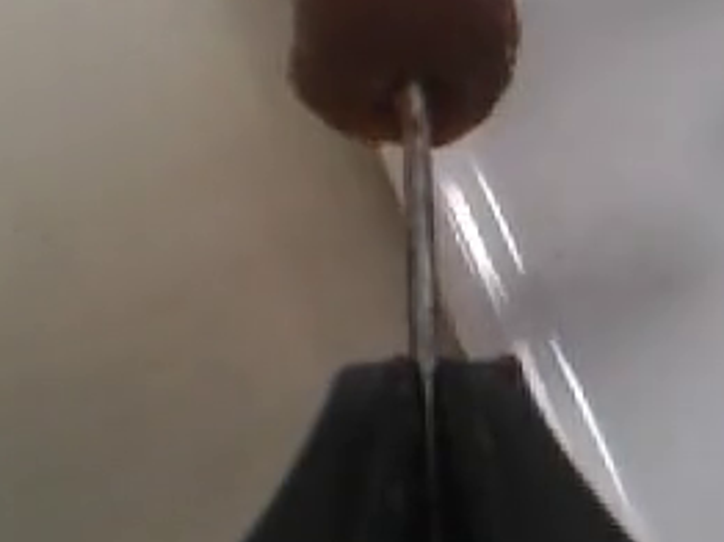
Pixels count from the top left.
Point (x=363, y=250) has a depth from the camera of 0.238 meters.
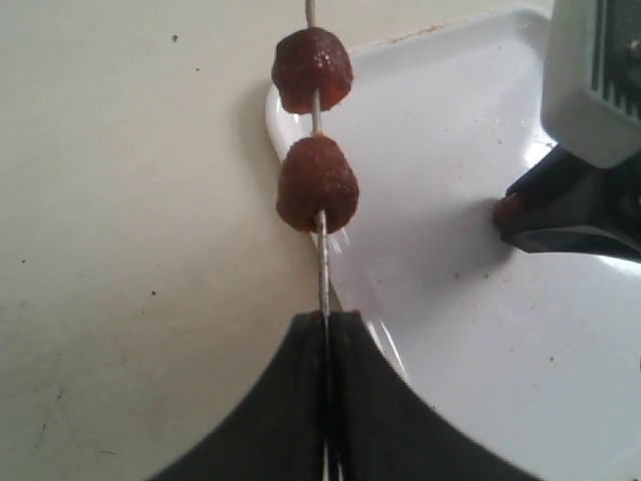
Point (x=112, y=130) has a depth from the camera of 0.235 meters.
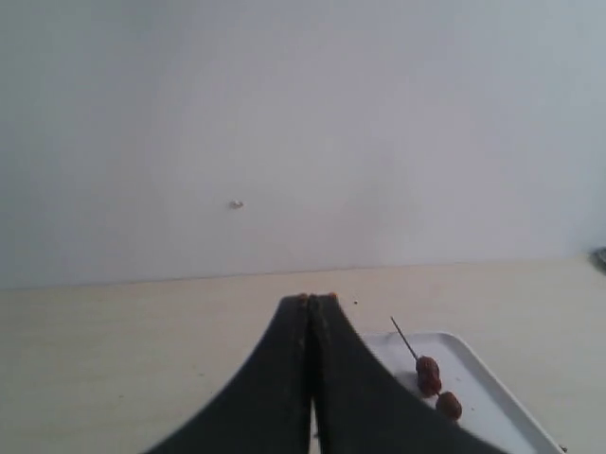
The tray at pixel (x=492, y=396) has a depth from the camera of 0.529 meters.
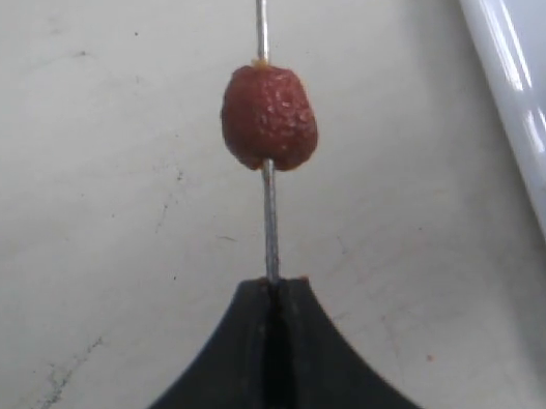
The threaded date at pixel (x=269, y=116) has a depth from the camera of 0.108 meters.
